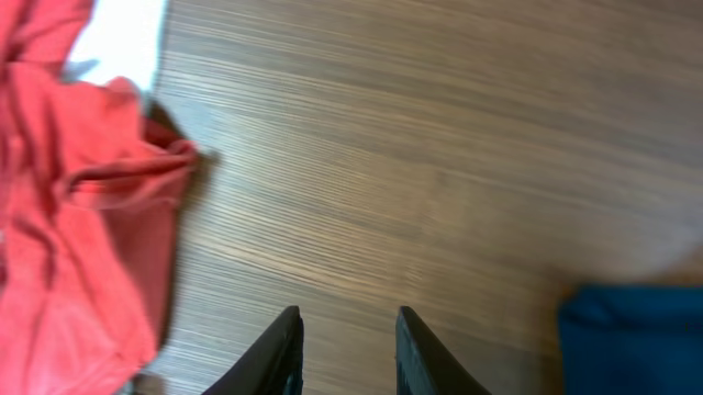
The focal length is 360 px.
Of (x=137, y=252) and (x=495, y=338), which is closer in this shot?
(x=137, y=252)

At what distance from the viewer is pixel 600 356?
22.9cm

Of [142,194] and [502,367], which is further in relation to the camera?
[502,367]

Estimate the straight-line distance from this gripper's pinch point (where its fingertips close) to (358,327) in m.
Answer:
0.160

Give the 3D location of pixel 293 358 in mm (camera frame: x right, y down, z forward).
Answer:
(-14, 37, 83)

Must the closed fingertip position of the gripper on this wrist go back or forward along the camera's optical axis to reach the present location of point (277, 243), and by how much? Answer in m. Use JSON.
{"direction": "forward", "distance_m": 0.151}

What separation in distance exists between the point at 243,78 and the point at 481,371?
262 mm

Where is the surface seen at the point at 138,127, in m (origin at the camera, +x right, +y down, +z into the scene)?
(-0.127, -0.042, 0.210)

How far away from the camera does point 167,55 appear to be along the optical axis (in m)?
0.249

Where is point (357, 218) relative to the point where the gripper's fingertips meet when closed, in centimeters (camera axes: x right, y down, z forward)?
(0.5, -2.0, 15.1)

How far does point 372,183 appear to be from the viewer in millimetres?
246

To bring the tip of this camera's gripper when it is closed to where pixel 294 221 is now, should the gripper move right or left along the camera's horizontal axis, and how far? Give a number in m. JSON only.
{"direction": "left", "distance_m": 0.038}

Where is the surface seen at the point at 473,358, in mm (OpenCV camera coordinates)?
(84, 110, 245)

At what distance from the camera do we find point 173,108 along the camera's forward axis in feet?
0.815

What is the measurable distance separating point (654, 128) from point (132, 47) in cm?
36.5

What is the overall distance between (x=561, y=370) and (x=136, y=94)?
342 millimetres

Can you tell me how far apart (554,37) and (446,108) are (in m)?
0.090

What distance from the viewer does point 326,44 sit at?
0.810 feet

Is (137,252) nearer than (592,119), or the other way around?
(137,252)

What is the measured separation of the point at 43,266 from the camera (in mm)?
229

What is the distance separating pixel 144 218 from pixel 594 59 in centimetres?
31.7

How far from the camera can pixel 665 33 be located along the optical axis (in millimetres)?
243

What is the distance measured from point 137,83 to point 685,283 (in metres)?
0.403

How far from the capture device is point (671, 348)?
221 mm

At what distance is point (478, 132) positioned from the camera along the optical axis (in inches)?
9.65
